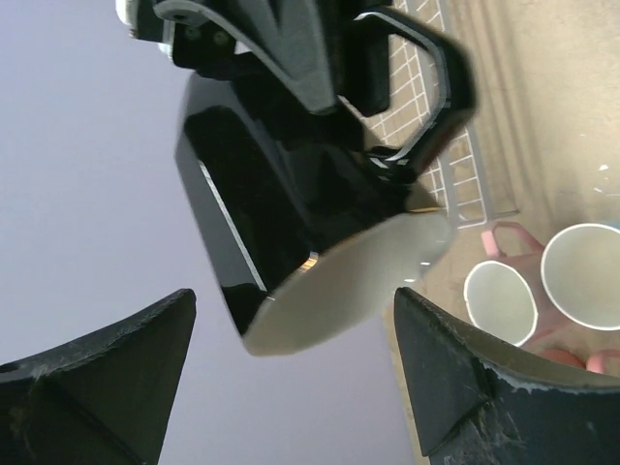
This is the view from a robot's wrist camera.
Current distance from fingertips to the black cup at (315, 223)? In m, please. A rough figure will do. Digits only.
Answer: 0.06
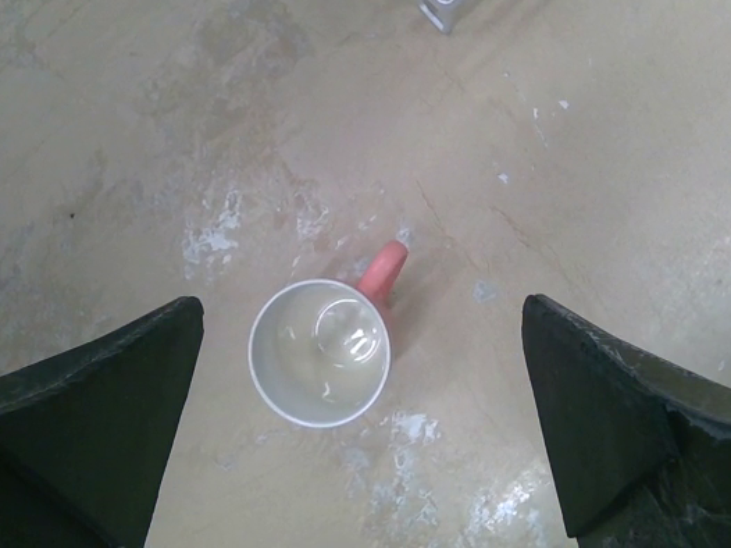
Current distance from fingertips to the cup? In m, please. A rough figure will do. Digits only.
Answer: 0.27
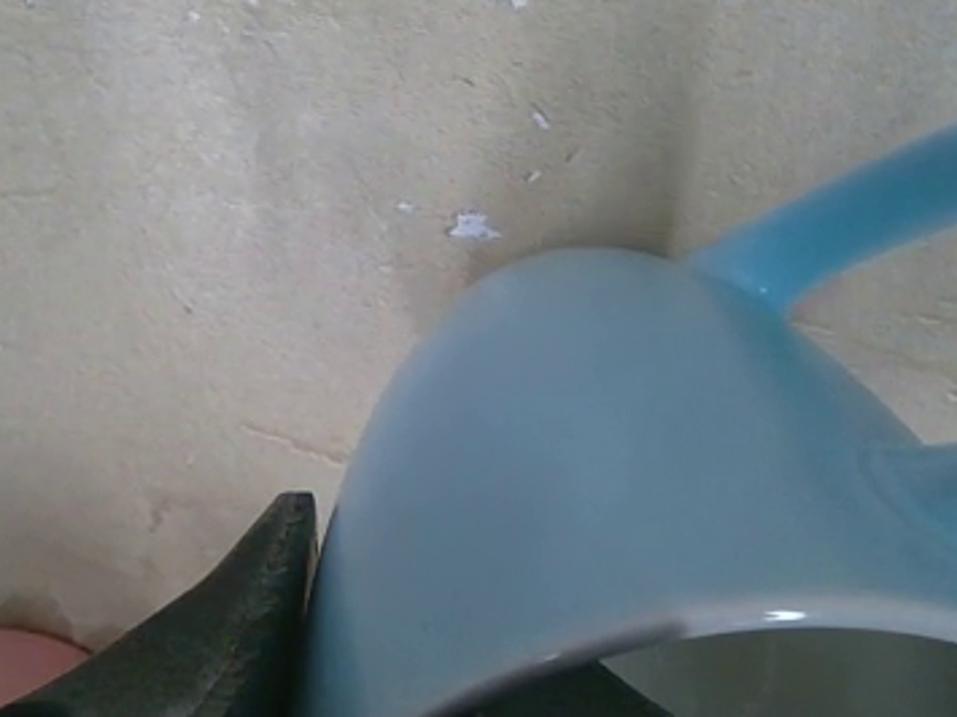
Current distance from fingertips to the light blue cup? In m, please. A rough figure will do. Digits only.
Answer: 0.06
